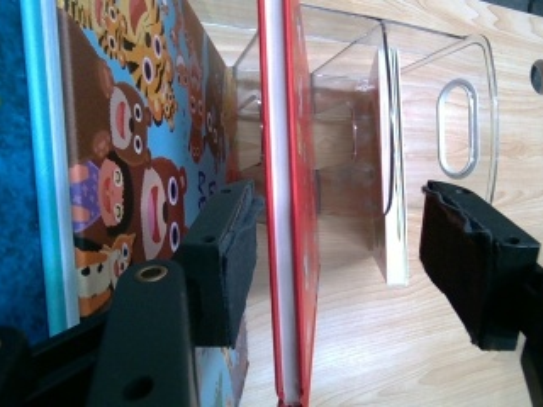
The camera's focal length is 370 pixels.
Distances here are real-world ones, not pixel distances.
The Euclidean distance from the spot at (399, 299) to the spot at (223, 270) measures 38.7 cm.
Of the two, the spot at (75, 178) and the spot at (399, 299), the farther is the spot at (399, 299).
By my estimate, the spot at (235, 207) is 9.2 cm from the camera.
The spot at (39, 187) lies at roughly 8.4 cm from the camera.
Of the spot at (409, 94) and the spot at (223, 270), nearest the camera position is the spot at (223, 270).
